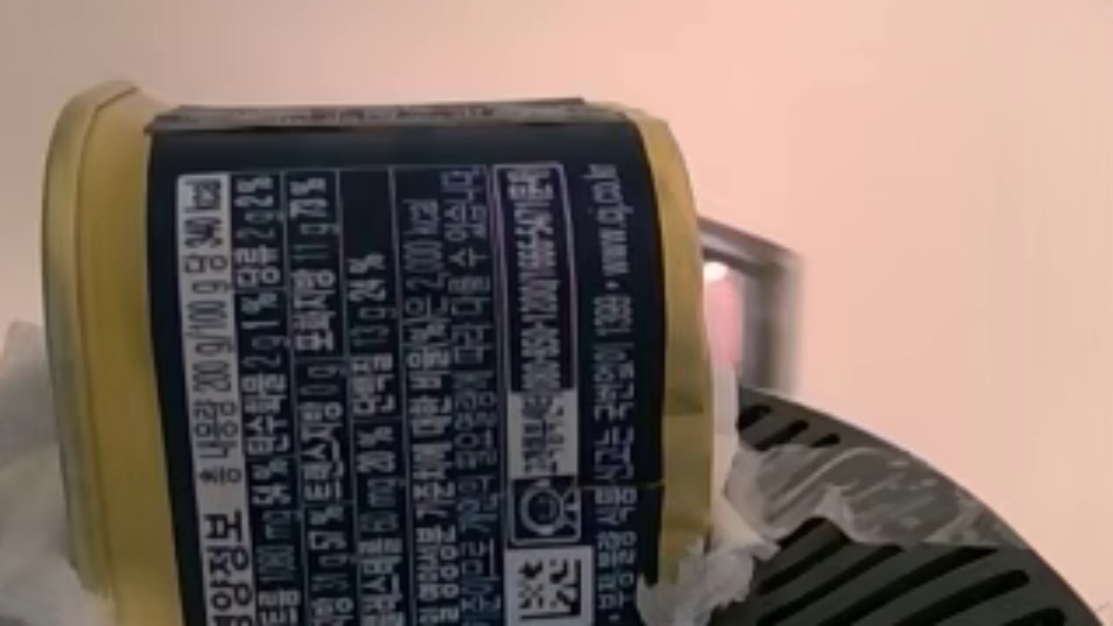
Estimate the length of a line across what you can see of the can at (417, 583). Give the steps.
Physical size ~ 4.4 cm
Edge pixels: (118, 620), (691, 551)
Apparent size = sqrt((691 - 118)**2 + (620 - 551)**2) = 577 px
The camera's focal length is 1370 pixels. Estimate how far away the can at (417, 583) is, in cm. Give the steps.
Depth = focal length * physical size / apparent size = 1370 * 4.4 / 577 = 10.4 cm
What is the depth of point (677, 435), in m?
0.10
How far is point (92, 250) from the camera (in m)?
0.10
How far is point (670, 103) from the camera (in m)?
0.45
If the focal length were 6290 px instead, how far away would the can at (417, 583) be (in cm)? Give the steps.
Depth = focal length * physical size / apparent size = 6290 * 4.4 / 577 = 48.0 cm
